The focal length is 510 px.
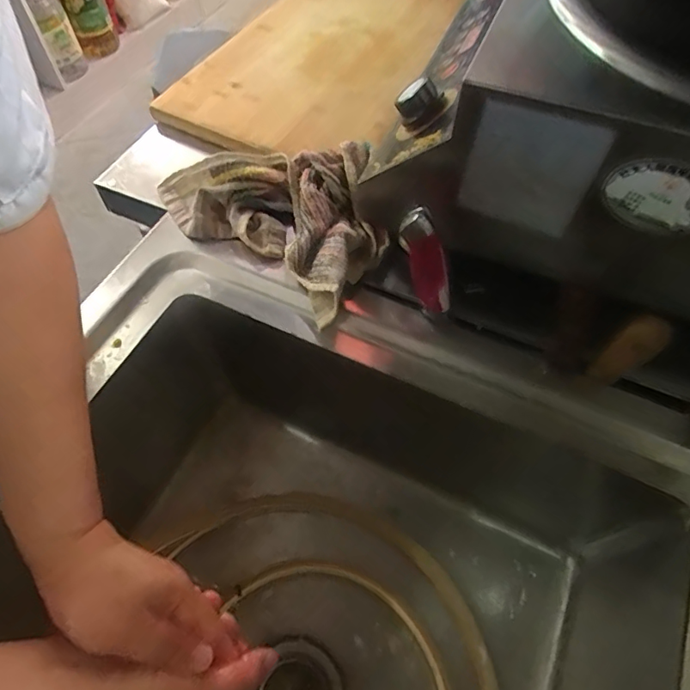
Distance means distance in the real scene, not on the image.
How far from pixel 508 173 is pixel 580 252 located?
94 millimetres

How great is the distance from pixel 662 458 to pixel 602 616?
0.261 m

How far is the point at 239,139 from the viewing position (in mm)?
608

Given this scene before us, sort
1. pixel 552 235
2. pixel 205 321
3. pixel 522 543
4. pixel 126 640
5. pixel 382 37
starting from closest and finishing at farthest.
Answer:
pixel 126 640
pixel 552 235
pixel 205 321
pixel 522 543
pixel 382 37

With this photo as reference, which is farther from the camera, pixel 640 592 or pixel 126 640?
pixel 640 592

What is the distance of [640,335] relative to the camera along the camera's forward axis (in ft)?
1.224

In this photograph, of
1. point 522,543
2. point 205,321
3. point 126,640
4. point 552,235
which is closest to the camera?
point 126,640

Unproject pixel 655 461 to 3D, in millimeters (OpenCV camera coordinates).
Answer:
(259, 98, 420)

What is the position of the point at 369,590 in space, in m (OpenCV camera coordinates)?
(0.029, 0.287, 0.587)

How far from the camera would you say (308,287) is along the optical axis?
1.593 ft

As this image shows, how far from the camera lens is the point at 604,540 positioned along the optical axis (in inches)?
22.34

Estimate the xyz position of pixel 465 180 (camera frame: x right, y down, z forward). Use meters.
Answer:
(0.099, -0.135, 0.419)

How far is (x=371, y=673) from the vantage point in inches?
21.69

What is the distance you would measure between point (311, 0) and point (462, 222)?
0.510m

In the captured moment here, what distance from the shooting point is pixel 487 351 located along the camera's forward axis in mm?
460

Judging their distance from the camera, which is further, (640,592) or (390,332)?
(640,592)

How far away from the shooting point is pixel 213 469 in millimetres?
676

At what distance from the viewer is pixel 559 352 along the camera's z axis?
0.459 metres

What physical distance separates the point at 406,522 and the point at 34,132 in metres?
0.552

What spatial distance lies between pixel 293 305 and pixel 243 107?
0.302 meters

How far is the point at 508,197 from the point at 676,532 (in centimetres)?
38.5

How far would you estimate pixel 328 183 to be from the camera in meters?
0.531

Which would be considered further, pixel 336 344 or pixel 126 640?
pixel 336 344
